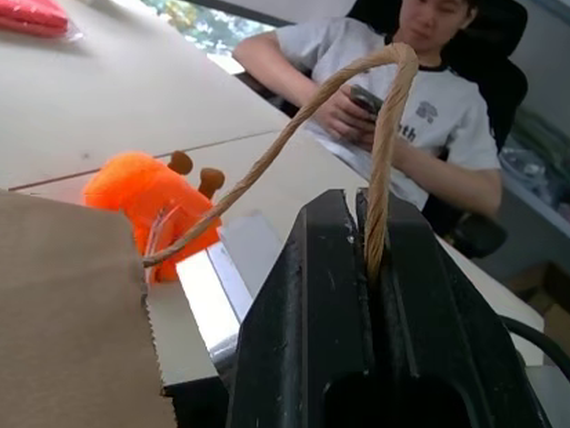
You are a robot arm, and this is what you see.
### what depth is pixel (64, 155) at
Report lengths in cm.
39.8 centimeters.

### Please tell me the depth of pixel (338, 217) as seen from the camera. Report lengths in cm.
8.2 centimeters.

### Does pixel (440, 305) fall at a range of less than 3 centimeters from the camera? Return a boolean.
False

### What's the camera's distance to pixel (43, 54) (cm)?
50.5 centimeters.

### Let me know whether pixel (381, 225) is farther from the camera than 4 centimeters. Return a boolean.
True

